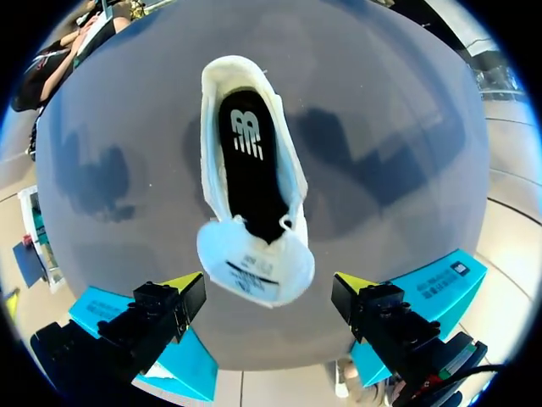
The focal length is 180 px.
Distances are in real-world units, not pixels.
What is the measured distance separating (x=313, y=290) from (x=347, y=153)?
231mm

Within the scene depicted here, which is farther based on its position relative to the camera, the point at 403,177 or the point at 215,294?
the point at 215,294

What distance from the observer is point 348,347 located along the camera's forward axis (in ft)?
1.172

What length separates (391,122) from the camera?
0.213 metres

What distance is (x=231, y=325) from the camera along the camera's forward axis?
308 millimetres

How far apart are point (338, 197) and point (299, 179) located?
0.133m

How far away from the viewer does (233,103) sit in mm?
157

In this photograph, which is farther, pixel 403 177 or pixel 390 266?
pixel 390 266

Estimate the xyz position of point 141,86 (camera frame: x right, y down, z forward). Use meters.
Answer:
(-0.211, -0.198, 0.185)

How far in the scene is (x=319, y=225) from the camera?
0.831 ft

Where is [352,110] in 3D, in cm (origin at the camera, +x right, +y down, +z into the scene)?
(11.9, -13.9, 21.0)

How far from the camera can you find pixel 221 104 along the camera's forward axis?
0.147 m

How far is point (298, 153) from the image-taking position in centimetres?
22.6

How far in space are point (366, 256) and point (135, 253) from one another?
42.1 centimetres

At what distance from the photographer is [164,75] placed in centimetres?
18.5

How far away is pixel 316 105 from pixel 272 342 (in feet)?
1.545

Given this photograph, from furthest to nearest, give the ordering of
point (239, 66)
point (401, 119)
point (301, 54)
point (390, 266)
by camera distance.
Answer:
point (390, 266), point (401, 119), point (301, 54), point (239, 66)

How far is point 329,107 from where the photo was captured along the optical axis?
21.0 cm

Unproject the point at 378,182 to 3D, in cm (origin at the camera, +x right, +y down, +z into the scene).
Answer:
(16.9, -3.8, 23.9)

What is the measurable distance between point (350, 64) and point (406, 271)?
0.414 m

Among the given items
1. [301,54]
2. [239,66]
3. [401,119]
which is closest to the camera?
[239,66]

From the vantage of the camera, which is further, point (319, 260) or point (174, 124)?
point (319, 260)
